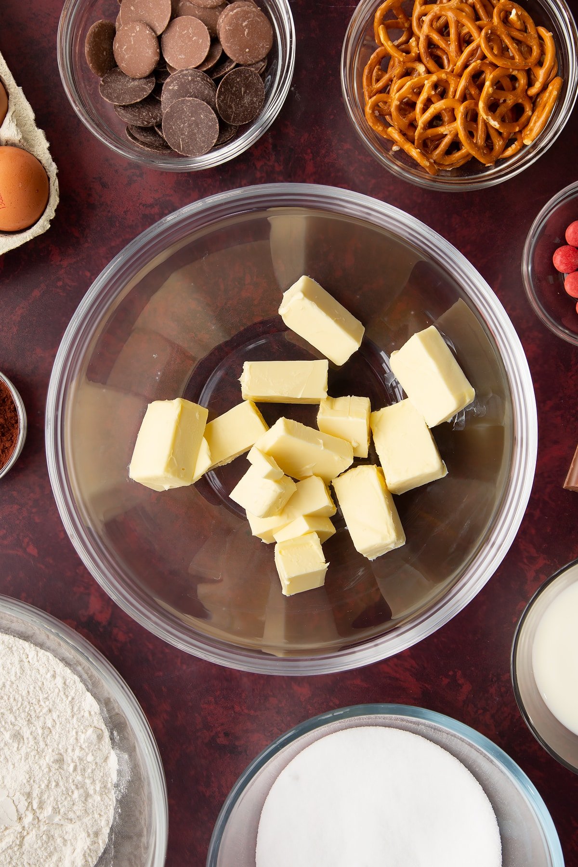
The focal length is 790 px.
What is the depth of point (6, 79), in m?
0.41
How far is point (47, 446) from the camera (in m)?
0.41
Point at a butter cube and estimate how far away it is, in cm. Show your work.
Location: (431, 376)
Endpoints: (412, 336), (452, 416)
Span in pixels = √((452 - 412)² + (416 - 336)²) = 89 px
Physical span ≈ 4.4 cm
Depth = focal length · physical span / span in pixels = 790 · 4.4 / 89 = 39.1 cm
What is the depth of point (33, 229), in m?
0.41
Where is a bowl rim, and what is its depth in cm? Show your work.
Location: (374, 218)
Endpoints: (170, 215), (433, 631)
Span in pixels = √((433 - 170)² + (631 - 215)²) = 492 px
Physical span ≈ 25.0 cm
Depth = focal length · physical span / span in pixels = 790 · 25.0 / 492 = 40.1 cm
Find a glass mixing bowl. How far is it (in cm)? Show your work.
Location: (202, 357)
Endpoints: (205, 201), (365, 663)
Span in pixels = √((365 - 205)² + (663 - 201)²) = 489 px
Physical span ≈ 25.7 cm
Depth = focal length · physical span / span in pixels = 790 · 25.7 / 489 = 41.5 cm
